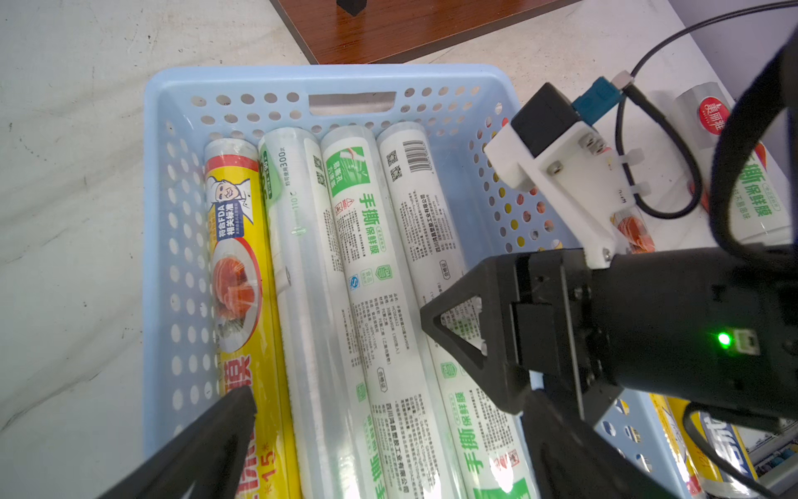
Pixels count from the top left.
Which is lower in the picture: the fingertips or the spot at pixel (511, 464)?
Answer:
the spot at pixel (511, 464)
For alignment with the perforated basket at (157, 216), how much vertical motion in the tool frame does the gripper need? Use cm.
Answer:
3.5 cm up
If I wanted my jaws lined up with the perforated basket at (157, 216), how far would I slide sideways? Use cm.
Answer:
12.3 cm to the left
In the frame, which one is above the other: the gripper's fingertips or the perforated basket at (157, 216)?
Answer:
the perforated basket at (157, 216)
